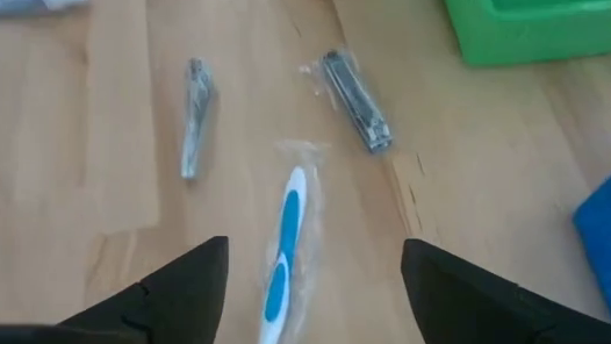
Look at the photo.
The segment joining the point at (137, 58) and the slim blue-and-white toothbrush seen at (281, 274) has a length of 18.5 centimetres.
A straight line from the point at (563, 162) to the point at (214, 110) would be 21.7 centimetres long.
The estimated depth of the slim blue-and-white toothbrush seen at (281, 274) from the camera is 19.6 centimetres.
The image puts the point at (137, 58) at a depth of 26.5 centimetres.
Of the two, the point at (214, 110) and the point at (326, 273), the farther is the point at (214, 110).
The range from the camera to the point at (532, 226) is 21.5 centimetres.
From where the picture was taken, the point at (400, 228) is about 21.5 centimetres away.
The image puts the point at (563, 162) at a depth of 23.1 centimetres.
